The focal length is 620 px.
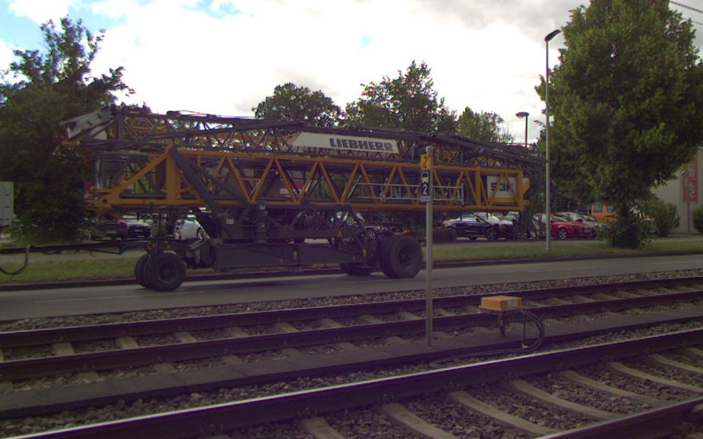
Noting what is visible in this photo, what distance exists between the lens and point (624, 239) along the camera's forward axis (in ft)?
91.2

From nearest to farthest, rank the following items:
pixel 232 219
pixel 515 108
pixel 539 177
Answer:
pixel 232 219
pixel 539 177
pixel 515 108

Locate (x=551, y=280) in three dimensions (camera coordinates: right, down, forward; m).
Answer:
(3.87, 1.13, 12.14)

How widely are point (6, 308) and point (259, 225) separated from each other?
5315 mm

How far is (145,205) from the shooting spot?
1262cm

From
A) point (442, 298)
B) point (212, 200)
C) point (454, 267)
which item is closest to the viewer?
point (442, 298)

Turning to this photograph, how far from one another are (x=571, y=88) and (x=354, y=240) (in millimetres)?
14841

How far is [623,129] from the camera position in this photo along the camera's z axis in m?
24.7

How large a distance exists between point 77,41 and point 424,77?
15200 mm

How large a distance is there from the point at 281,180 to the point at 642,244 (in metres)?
19.1

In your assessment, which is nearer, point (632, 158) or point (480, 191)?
point (480, 191)

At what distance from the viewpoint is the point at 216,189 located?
13.3 metres

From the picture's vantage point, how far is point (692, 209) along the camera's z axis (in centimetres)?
4136

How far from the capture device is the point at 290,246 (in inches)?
545

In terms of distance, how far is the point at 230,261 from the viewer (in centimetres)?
1449

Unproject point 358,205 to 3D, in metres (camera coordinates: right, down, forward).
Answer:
(0.16, -0.33, 15.18)

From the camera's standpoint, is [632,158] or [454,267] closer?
[454,267]

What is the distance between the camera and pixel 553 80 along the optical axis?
28.6 meters

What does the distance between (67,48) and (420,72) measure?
15.6 metres

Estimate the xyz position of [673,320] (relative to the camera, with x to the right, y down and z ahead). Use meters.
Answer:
(4.03, 1.22, 7.89)

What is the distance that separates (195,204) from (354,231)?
3778 millimetres

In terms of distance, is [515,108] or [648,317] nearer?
[648,317]

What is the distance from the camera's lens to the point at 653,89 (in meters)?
24.1
